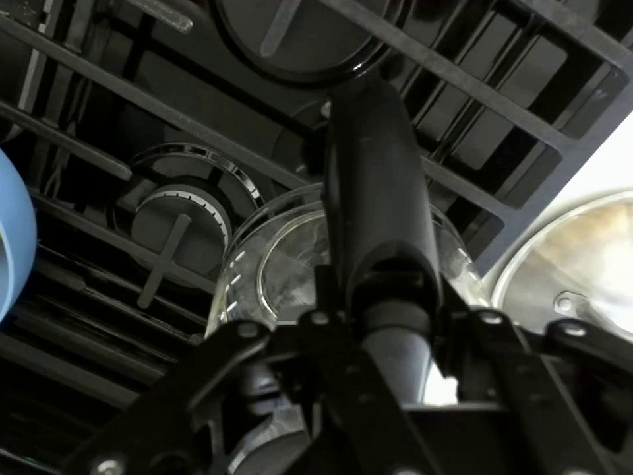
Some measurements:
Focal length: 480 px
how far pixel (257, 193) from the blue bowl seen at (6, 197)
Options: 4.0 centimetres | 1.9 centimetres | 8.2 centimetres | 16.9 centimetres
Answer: 16.9 centimetres
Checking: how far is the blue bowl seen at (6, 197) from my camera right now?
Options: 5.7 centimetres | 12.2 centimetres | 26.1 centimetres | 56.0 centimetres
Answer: 26.1 centimetres
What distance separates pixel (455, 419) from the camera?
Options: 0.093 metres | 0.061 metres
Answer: 0.093 metres
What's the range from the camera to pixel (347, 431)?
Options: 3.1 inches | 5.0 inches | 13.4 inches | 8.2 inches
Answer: 3.1 inches
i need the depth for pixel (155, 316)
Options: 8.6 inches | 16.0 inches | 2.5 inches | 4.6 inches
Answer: 16.0 inches
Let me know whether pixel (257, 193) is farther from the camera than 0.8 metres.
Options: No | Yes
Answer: No
